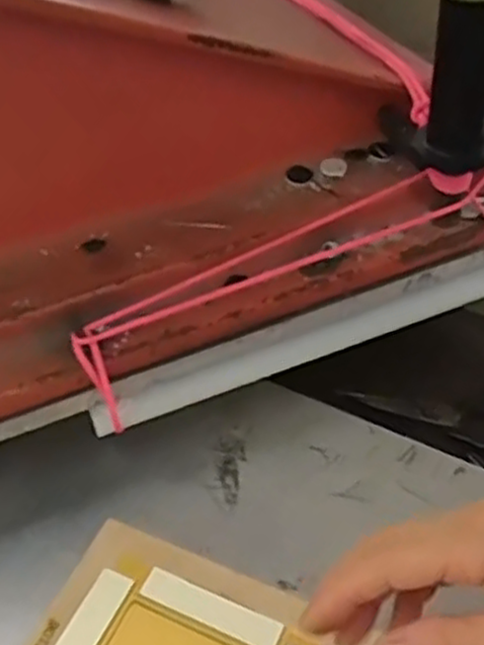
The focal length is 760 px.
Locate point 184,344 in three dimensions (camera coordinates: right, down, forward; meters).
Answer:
(-0.033, 0.012, 0.436)

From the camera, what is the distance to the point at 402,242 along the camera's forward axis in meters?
0.475

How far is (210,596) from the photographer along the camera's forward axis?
1.285ft

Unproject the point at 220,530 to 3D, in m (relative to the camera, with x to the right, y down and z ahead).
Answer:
(-0.012, 0.120, 0.444)

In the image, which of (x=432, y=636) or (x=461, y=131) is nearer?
(x=432, y=636)

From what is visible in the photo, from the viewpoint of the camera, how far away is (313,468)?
18.53 inches

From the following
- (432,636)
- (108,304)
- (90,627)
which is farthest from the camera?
(108,304)

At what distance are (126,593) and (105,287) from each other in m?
0.165

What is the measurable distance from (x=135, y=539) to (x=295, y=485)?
0.340 feet

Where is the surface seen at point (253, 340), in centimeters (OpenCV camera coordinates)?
(0.7, 1.0, 45.5)

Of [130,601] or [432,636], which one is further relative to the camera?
[130,601]

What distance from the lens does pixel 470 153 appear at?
0.446m

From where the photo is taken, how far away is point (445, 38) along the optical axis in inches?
15.72

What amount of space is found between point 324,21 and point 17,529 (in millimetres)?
398

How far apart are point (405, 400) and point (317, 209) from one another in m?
0.151

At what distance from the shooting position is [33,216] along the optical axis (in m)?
0.487

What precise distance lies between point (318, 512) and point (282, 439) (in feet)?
0.182

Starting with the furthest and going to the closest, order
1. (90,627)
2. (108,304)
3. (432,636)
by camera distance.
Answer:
(108,304) > (90,627) > (432,636)

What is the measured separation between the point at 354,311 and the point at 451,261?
72 millimetres

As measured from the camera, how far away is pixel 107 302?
0.434 m

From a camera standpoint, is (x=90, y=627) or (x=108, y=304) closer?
(x=90, y=627)

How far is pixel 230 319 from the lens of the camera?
1.443 ft

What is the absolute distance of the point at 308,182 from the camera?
493mm
